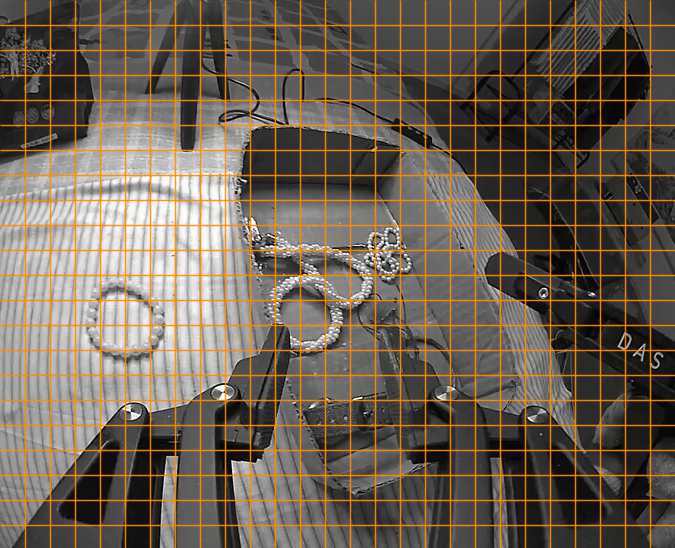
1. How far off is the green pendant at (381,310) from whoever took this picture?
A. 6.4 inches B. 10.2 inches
B
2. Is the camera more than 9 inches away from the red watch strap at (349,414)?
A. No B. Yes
A
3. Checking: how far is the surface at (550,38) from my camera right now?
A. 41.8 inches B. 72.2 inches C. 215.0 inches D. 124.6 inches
A
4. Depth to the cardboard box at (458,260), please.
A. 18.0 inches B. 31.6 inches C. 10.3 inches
C
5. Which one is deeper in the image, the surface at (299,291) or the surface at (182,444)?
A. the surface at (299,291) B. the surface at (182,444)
A
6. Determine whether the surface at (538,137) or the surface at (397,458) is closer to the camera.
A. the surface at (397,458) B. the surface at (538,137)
A
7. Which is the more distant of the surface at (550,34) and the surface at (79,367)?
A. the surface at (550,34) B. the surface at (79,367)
A
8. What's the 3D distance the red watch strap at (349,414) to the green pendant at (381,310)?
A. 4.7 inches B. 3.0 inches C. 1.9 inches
A
